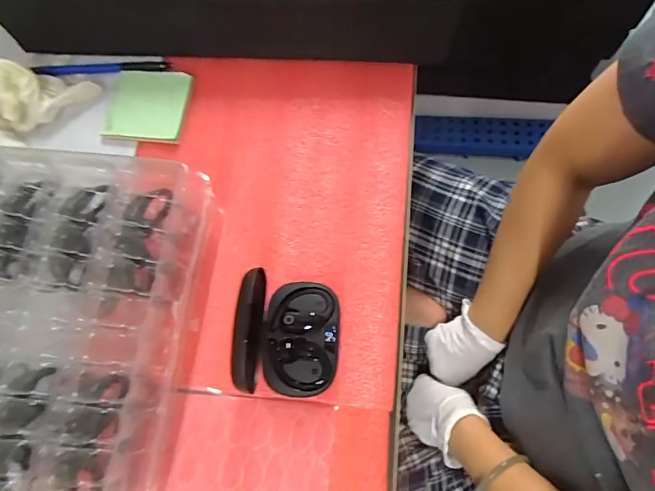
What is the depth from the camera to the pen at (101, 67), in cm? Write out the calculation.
Opposite edges: (32, 72), (169, 65)
Physical size across the view ≈ 14.0 cm
Size in pixels = √((169 - 32)² + (72 - 65)²) = 137 px
Focal length ≈ 440 px
Distance from the camera = focal length × physical size / size in pixels = 440 × 14.0 / 137 = 45.0 cm
